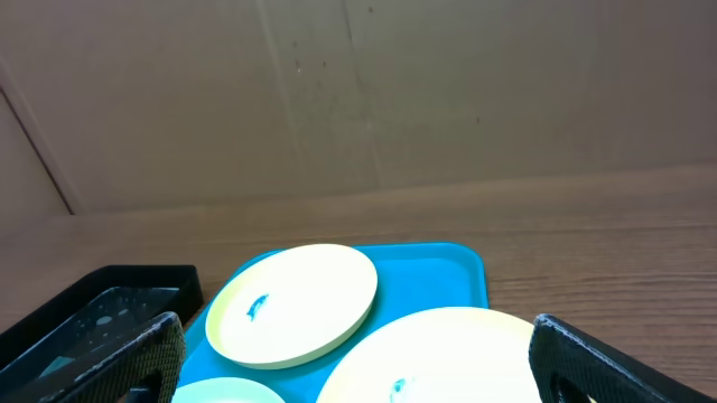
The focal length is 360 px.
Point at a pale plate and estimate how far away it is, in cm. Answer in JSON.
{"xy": [289, 309], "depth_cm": 39.5}
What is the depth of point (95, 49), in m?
0.690
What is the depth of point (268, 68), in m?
0.614
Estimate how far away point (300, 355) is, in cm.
31.6
